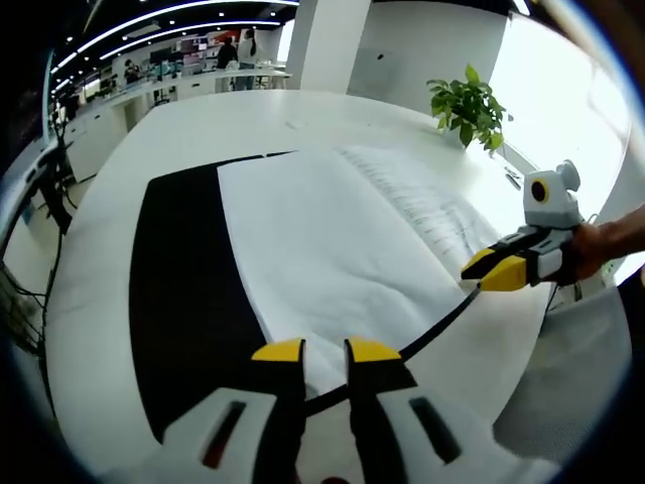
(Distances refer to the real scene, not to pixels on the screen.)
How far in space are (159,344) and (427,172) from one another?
0.463 m

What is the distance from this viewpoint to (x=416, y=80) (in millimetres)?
1990

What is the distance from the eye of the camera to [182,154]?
0.277m

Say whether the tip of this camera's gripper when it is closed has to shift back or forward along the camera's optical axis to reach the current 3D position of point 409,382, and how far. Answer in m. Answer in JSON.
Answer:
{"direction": "back", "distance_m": 0.050}

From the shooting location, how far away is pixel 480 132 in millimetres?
624

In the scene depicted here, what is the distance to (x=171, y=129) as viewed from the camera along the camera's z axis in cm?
35.5

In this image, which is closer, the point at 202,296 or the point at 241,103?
the point at 202,296

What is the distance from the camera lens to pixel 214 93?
1.512 metres

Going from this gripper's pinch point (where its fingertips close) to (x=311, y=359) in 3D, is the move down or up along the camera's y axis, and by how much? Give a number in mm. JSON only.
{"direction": "down", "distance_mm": 20}

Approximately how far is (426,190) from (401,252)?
16.5 centimetres

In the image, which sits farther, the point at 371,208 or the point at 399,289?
the point at 371,208

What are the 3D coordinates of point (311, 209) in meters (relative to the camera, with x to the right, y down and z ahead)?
(-0.014, -0.036, 0.226)

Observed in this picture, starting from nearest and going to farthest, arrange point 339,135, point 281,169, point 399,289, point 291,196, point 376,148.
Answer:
point 399,289, point 291,196, point 281,169, point 376,148, point 339,135

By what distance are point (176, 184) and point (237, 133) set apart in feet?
0.617

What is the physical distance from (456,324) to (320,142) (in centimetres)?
36.1

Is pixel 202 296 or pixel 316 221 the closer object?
pixel 202 296

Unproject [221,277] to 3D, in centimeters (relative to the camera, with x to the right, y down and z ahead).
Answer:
(-8.4, 2.9, 15.6)

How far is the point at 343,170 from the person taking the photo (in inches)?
11.38

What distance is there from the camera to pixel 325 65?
6.591 feet

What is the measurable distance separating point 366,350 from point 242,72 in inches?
109.05

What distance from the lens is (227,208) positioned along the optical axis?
20.9cm

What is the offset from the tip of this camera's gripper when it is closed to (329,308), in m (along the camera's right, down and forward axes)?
(0.000, -0.009, 0.040)

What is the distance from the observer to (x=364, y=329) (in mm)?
148

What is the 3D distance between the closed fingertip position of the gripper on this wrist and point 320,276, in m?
0.065

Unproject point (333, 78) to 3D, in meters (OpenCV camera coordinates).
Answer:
(0.108, -2.196, 2.218)

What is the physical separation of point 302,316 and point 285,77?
250.0 cm

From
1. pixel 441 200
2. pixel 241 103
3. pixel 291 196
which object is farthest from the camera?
pixel 241 103
